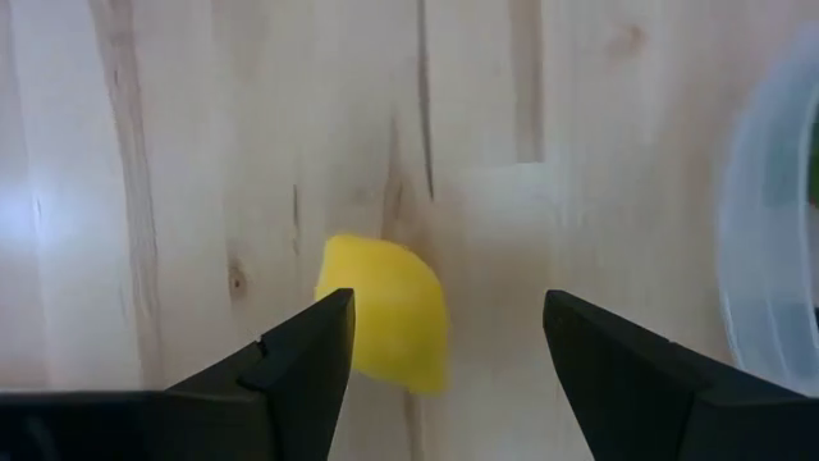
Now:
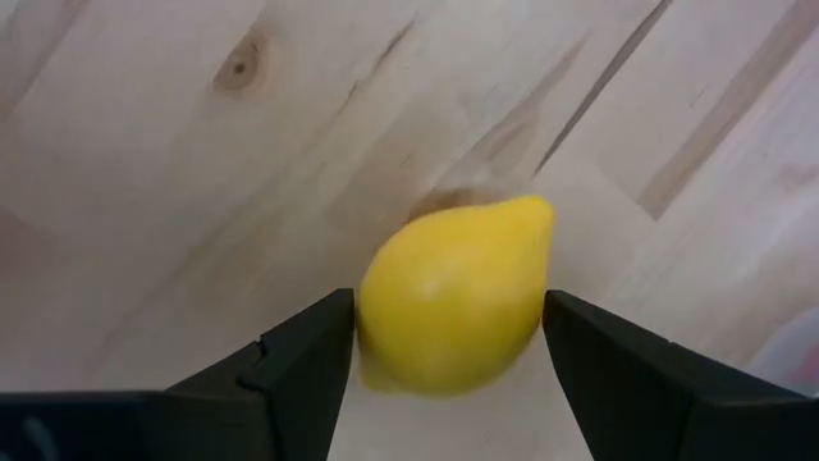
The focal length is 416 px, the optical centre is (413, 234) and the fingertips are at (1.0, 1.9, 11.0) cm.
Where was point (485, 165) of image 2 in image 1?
[398, 222]
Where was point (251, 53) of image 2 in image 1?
[236, 272]
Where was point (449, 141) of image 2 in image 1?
[367, 229]
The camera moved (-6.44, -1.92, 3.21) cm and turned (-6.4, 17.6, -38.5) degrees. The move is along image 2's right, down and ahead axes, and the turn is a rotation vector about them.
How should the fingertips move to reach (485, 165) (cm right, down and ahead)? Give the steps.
Match in image 1: (398, 222)
Lens distortion: small
With the camera's turn undone = (398, 222) rotated by (6.4, -17.6, 38.5) degrees = (301, 126)
Shift in x = 301 - 485 = -184 px
Pixels from centre = 301 - 413 = -112 px
Depth = (focal length · move right - pixels from centre · move ahead) / shift = (416 · (-6.44) - (-112) · 3.21) / (-184) = (-2679.04 - (-359.52)) / (-184) = -2319.52 / (-184) = 12.6 cm
Right of the camera = (x - centre x) · depth / focal length = (485 - 413) · 12.6 / 416 = 2.2 cm
Down from the camera = (y - centre y) · depth / focal length = (165 - 234) · 12.6 / 416 = -2.1 cm
Offset = (right, down, depth) - fingertips = (2.2, -2.1, 12.6) - (1.0, 1.9, 11.0) = (1.2, -4.0, 1.6) cm
Would the fingertips close on that exact spot? no
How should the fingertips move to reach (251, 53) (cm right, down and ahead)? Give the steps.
Match in image 1: (236, 272)
Lens distortion: small
With the camera's turn undone = (236, 272) rotated by (6.4, -17.6, 38.5) degrees = (99, 39)
Shift in x = 99 - 251 = -152 px
Pixels from centre = 99 - 413 = -314 px
Depth = (focal length · move right - pixels from centre · move ahead) / shift = (416 · (-6.44) - (-314) · 3.21) / (-152) = (-2679.04 - (-1007.94)) / (-152) = -1671.1 / (-152) = 11.0 cm
Right of the camera = (x - centre x) · depth / focal length = (251 - 413) · 11.0 / 416 = -4.3 cm
Down from the camera = (y - centre y) · depth / focal length = (53 - 234) · 11.0 / 416 = -4.8 cm
Offset = (right, down, depth) - fingertips = (-4.3, -4.8, 11.0) - (1.0, 1.9, 11.0) = (-5.3, -6.7, 0.0) cm
Would the fingertips close on that exact spot? no
